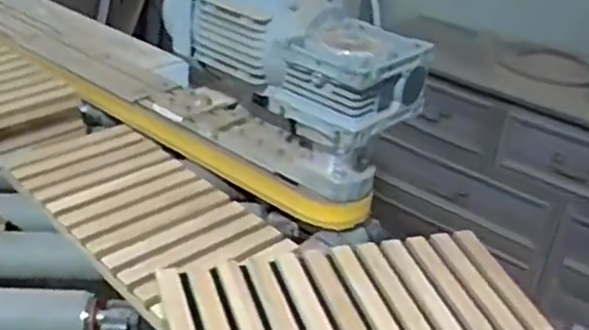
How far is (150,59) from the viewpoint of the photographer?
4.273 feet

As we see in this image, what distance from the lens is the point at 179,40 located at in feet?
3.040

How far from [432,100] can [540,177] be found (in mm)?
318

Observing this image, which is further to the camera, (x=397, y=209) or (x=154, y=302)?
(x=397, y=209)

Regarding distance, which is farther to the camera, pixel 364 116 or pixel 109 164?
pixel 109 164

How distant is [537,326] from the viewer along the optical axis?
67.7 cm

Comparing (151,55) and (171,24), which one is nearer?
(171,24)

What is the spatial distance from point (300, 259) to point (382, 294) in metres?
0.090

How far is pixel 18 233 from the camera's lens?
758 millimetres

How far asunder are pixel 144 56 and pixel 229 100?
385mm

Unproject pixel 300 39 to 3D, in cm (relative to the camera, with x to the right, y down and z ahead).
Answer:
(0.6, -13.9, 75.0)

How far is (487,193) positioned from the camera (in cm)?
178.2

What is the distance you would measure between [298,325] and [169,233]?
0.656 feet

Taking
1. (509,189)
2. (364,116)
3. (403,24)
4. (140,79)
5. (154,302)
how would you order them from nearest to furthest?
(154,302) < (364,116) < (140,79) < (509,189) < (403,24)

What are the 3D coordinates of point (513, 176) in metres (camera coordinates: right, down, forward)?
(0.543, 0.029, 1.718)

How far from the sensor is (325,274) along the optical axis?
2.285ft

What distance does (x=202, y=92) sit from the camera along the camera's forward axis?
0.990m

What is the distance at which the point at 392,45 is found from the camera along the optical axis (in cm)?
76.9

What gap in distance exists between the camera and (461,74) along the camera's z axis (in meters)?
1.561

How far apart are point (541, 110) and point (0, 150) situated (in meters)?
1.196

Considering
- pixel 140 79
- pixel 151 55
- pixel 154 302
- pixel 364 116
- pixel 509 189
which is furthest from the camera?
pixel 509 189

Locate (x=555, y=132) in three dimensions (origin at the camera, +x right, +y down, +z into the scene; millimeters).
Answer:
(597, -74, 1589)

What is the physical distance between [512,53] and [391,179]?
0.474 metres
